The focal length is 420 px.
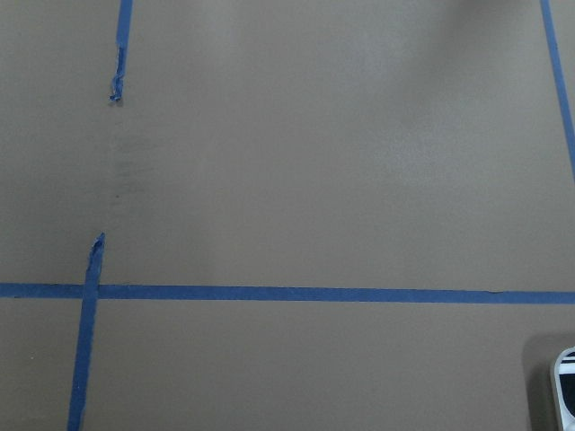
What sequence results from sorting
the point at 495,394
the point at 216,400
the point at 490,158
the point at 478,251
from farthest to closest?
the point at 490,158 → the point at 478,251 → the point at 495,394 → the point at 216,400

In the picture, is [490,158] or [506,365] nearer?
[506,365]

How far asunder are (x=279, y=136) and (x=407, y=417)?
233 mm

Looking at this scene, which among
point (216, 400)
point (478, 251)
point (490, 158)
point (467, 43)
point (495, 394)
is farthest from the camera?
point (467, 43)

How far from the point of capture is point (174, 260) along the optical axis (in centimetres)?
30.6

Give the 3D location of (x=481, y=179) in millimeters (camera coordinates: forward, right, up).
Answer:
(355, 164, 33)

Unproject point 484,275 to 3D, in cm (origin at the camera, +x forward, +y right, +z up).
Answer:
(33.4, 15.7, -4.6)

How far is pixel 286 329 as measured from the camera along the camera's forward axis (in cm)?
30.4

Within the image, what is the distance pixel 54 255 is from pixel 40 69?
0.494 ft

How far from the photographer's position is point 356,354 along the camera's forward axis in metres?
0.306

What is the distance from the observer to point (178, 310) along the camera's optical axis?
0.298 metres

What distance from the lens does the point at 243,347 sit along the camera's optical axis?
0.297m

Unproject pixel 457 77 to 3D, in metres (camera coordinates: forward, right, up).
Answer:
(0.378, 0.153, 0.127)

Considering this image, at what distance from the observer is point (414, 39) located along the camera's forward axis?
38.2 centimetres

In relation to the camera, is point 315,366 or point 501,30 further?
point 501,30

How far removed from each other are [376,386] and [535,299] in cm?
14.9

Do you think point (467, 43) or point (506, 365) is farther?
point (467, 43)

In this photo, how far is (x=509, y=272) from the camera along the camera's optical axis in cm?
33.7

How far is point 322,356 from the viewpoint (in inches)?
11.91

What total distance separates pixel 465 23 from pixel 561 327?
0.282 metres

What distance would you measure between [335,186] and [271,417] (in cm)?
17.7

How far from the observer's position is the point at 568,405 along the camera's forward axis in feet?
0.973

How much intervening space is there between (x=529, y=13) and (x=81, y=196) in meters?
0.441
